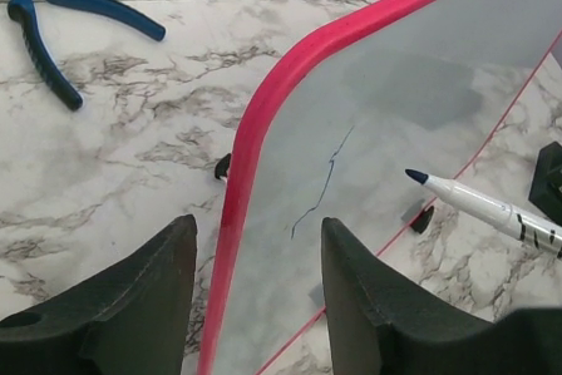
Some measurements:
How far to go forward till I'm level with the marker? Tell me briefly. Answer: Estimated 0.5 cm.
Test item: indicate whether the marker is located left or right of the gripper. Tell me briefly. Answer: right
